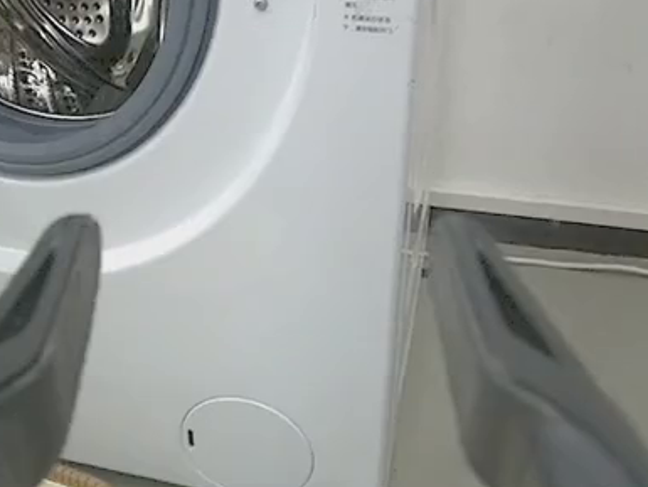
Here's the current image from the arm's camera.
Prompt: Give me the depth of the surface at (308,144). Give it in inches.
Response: It's roughly 21.1 inches from the lens.

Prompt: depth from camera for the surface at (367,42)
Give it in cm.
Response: 49.6 centimetres, roughly.

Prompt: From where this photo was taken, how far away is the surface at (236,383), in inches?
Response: Estimated at 25.8 inches.

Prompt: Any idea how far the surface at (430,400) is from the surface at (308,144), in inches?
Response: Close to 17.2 inches.

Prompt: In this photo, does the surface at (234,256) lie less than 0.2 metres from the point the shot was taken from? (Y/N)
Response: N

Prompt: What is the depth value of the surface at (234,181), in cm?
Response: The camera is 57.7 centimetres from the surface at (234,181).

